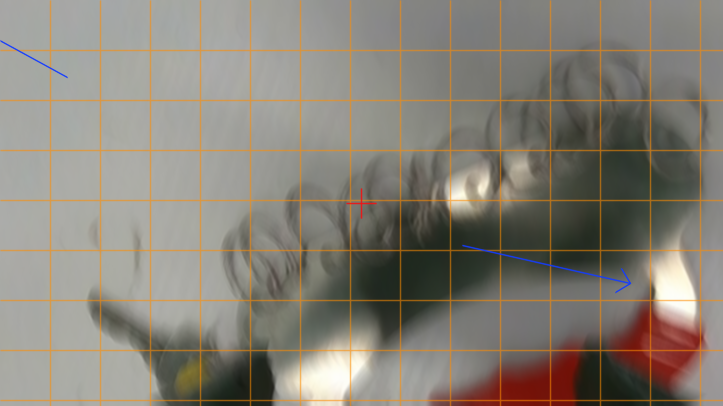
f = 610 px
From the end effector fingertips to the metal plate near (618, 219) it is 7 cm.
